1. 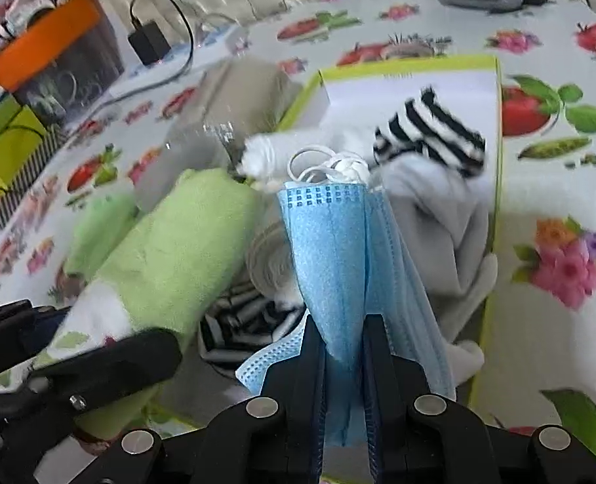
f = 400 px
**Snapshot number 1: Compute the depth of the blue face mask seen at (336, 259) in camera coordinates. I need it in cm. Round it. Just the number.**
12

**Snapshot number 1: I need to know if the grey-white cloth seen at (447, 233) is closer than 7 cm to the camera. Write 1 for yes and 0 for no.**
0

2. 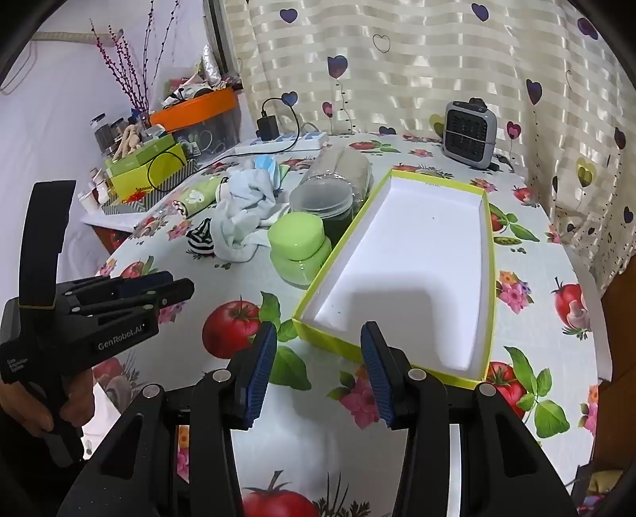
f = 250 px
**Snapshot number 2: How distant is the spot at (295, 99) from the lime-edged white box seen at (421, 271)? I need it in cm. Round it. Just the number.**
61

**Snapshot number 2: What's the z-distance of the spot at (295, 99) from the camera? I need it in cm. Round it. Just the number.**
57

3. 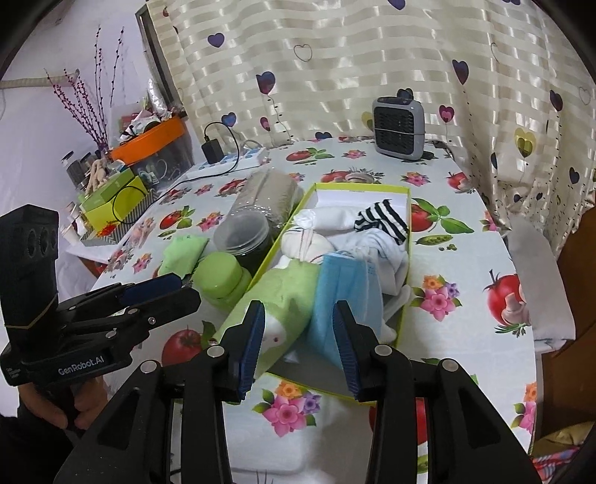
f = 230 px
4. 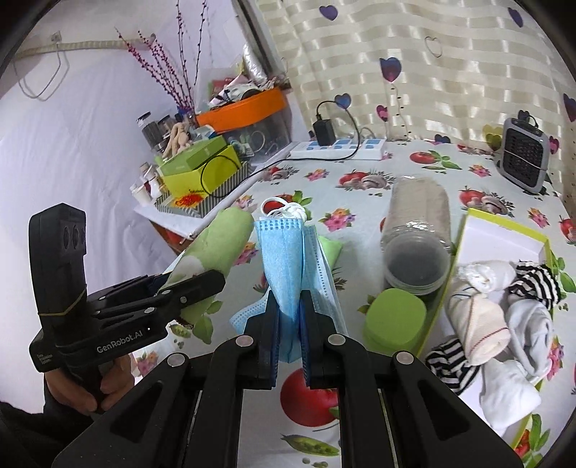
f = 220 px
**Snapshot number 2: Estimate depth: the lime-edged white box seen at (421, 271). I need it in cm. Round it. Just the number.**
24

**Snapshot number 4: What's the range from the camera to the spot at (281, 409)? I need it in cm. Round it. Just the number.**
18

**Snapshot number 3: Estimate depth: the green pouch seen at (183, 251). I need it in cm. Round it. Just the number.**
36

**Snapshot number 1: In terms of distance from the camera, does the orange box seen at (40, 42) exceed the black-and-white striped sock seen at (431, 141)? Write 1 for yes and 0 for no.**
1

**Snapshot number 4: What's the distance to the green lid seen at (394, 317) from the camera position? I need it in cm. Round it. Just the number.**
15

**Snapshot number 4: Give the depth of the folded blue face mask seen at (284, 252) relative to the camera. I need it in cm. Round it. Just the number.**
12

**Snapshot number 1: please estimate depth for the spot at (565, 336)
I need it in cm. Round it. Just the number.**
15

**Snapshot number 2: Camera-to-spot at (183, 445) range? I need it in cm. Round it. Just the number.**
14

